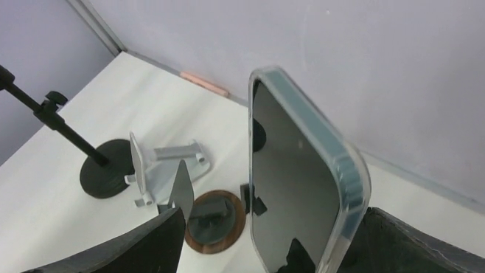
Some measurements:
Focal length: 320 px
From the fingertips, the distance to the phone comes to 0.041 m.
